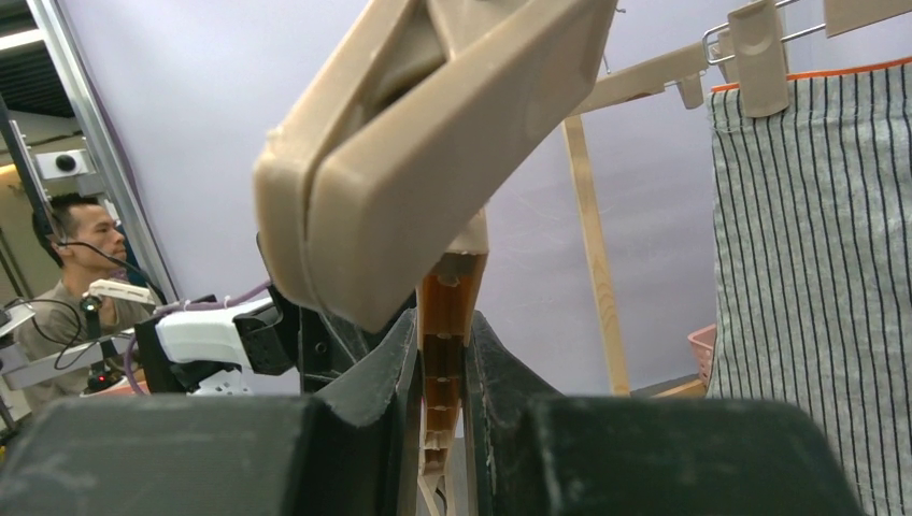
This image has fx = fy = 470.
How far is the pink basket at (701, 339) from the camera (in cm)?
72.8
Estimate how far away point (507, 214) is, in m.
0.77
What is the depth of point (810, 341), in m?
0.28
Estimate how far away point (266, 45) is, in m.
0.69
